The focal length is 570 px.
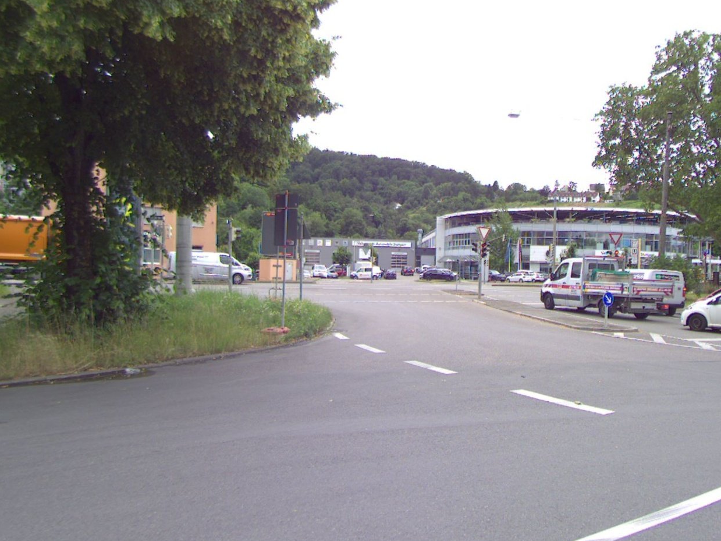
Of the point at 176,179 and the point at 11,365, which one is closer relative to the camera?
the point at 11,365

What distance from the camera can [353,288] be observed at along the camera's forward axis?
31.0 metres

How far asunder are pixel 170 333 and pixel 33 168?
15.6 feet

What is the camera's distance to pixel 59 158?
11015 mm

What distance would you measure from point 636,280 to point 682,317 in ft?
9.69

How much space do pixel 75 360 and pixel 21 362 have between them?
723 millimetres

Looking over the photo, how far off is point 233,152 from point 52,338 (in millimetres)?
5651

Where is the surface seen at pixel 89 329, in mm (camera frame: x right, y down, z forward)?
(-4717, 1001, 10295)

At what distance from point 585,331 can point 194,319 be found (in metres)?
9.66

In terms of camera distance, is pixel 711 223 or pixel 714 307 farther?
pixel 711 223

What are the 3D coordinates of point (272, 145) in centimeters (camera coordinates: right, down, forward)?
(-179, -247, 1198)

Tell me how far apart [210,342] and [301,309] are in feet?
21.8

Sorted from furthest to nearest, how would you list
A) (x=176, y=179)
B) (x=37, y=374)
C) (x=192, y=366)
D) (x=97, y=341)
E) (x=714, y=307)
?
(x=714, y=307)
(x=176, y=179)
(x=97, y=341)
(x=192, y=366)
(x=37, y=374)

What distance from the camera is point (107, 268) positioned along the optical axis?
11.0 m

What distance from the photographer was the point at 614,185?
1672 inches

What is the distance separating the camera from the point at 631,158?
43522 millimetres

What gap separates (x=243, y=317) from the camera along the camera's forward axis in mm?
15147

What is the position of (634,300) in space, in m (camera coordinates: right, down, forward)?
(10.31, 1.06, 20.95)

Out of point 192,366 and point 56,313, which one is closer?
point 192,366

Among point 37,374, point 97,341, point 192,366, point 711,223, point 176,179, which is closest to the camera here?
point 37,374

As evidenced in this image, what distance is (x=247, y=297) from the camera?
18.3 meters

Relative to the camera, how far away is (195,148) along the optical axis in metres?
12.2

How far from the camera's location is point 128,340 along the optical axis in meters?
10.1
